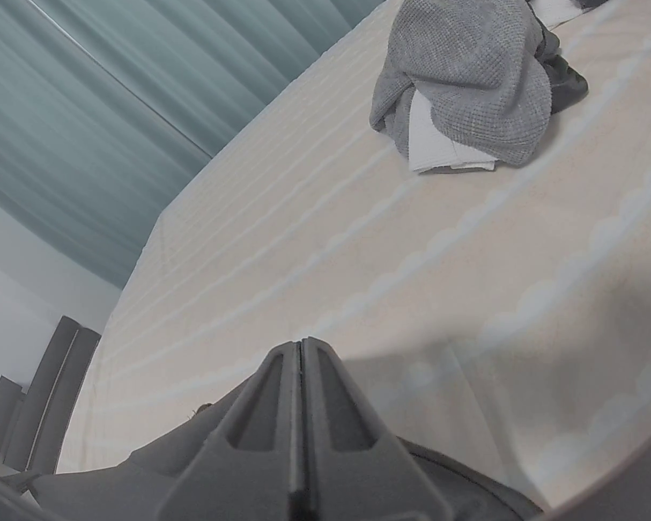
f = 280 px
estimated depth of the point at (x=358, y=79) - 48.3 centimeters
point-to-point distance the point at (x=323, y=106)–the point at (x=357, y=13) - 91.2 centimeters
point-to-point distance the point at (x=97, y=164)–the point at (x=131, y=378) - 156.6 centimeters
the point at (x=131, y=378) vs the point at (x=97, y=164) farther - the point at (x=97, y=164)
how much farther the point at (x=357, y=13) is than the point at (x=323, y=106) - 42.8 centimeters
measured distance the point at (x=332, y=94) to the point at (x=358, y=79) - 7.6 centimeters
